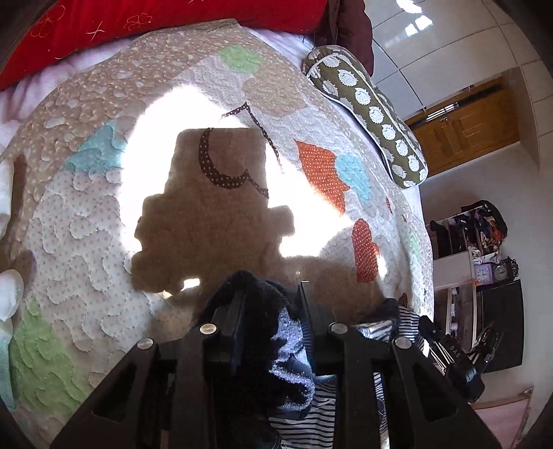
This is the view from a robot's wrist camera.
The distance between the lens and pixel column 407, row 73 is 115.1 cm.
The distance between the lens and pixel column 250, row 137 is 21.5 cm.
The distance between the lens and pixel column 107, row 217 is 10.8 cm.
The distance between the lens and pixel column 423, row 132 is 192.9 cm.
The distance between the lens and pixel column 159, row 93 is 15.4 cm.
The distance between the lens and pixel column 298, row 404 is 11.0 cm.
